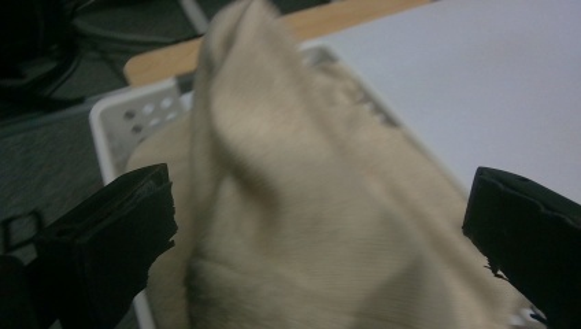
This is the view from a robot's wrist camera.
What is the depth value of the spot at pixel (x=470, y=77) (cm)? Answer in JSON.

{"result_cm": 38.1}

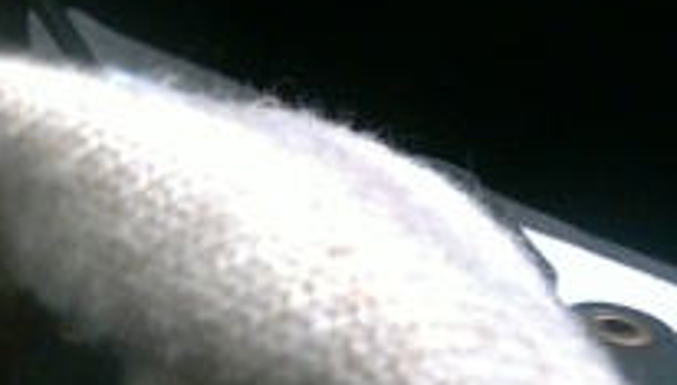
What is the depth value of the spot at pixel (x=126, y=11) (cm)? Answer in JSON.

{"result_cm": 120.1}

